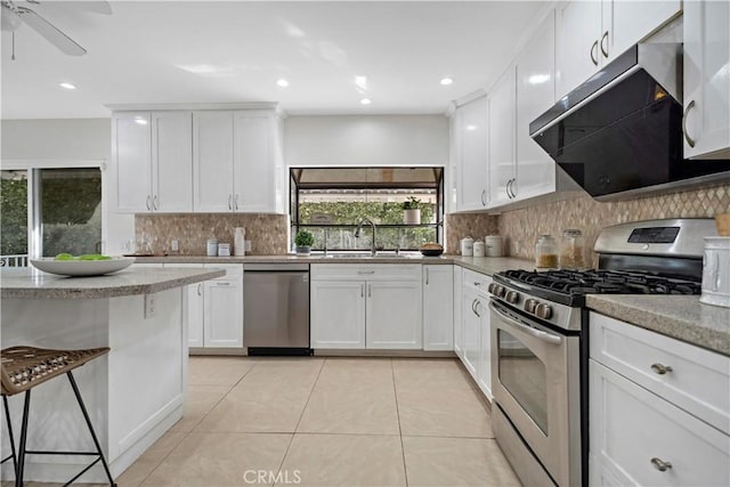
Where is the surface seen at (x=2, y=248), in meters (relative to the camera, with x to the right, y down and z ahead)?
(-4.05, 0.05, 4.26)

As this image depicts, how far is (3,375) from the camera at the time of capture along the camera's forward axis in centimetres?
123

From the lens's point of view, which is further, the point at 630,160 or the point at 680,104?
the point at 630,160

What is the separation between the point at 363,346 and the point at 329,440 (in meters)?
1.48

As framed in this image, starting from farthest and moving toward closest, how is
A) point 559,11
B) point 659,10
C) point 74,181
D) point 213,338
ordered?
point 74,181, point 213,338, point 559,11, point 659,10

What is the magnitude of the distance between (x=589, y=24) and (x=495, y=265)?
5.04ft

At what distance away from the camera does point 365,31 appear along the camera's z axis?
97.8 inches

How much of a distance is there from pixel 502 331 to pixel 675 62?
1.27m

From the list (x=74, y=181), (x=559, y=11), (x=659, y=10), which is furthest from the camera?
(x=74, y=181)

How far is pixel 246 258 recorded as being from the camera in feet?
12.0

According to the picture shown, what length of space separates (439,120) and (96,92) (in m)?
3.37

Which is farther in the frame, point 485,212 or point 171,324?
point 485,212

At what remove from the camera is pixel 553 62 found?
2.16 m

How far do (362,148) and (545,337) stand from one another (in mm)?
3195

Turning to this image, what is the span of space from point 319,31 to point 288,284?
212 cm

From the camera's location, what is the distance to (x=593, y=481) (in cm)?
124

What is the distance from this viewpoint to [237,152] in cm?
386

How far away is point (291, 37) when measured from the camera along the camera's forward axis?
2.56 metres

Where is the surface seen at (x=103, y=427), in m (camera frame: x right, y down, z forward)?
(-1.16, 0.81, 1.69)

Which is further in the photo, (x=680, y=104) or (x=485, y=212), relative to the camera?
(x=485, y=212)

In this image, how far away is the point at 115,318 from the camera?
1.73m

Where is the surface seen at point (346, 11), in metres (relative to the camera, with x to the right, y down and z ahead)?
(-0.11, -1.39, 2.28)

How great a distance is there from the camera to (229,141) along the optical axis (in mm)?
3861
